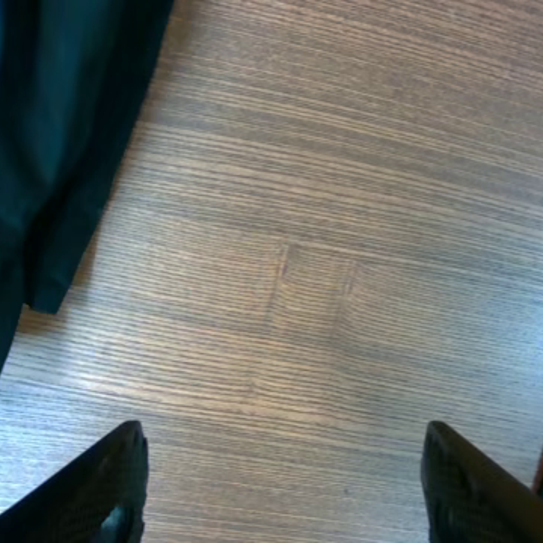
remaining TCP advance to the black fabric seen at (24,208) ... 10 centimeters
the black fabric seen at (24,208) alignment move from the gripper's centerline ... left 10 centimeters, up 1 centimeter
